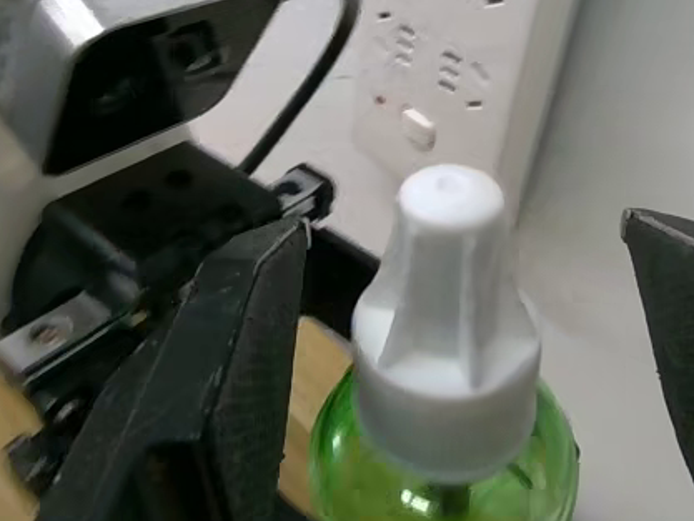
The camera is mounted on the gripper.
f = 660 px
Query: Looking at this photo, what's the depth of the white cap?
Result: 3.5 inches
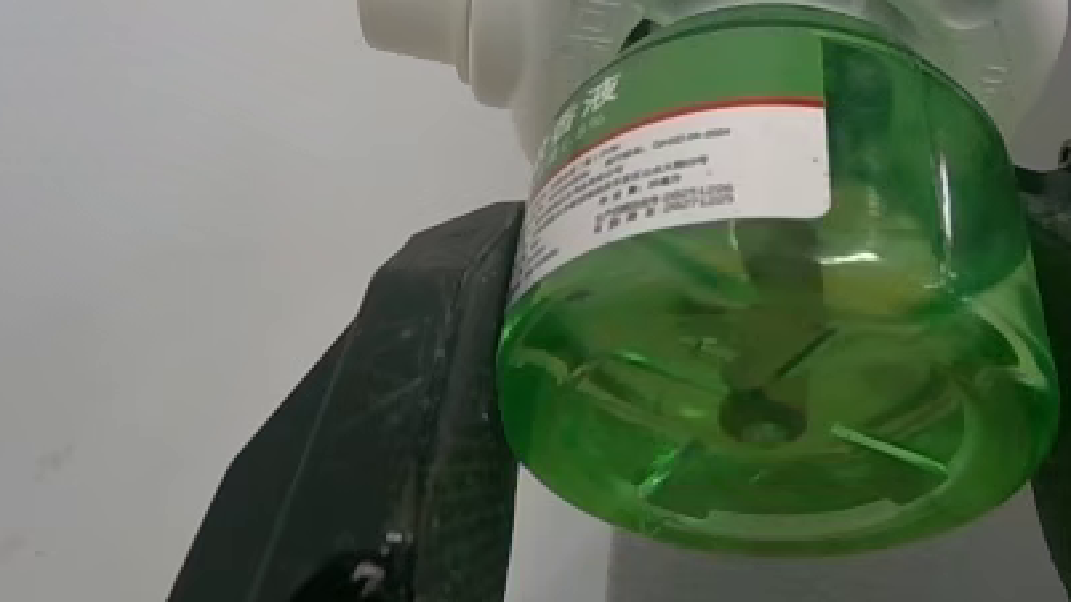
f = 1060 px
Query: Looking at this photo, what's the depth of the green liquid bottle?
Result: 2.8 inches
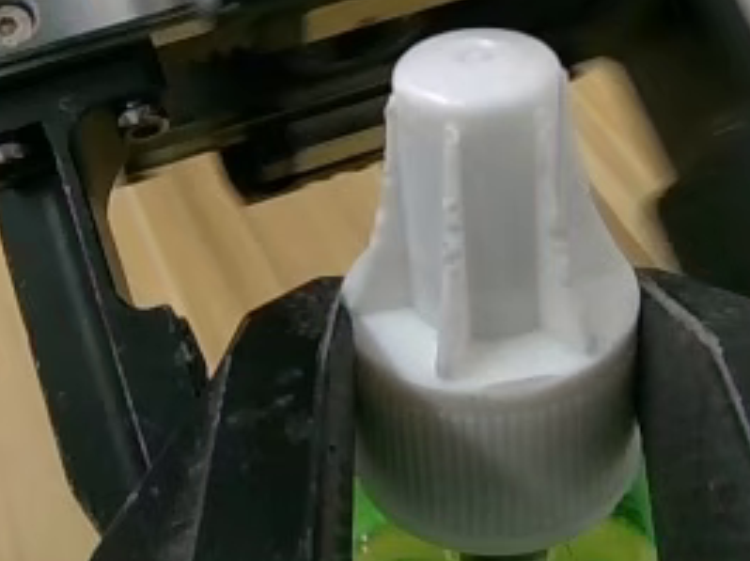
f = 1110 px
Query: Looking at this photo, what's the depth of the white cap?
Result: 3.4 inches
